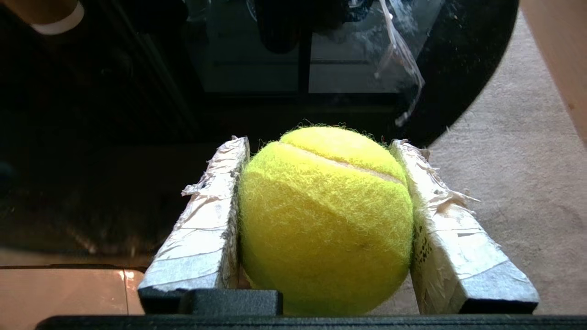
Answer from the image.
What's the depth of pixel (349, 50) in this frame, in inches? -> 13.0 inches
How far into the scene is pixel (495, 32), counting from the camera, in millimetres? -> 345 millimetres
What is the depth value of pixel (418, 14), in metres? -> 0.355 metres
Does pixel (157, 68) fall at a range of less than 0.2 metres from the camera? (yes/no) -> no
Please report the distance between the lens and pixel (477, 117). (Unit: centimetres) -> 80.2 centimetres
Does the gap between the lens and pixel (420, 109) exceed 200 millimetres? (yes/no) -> yes
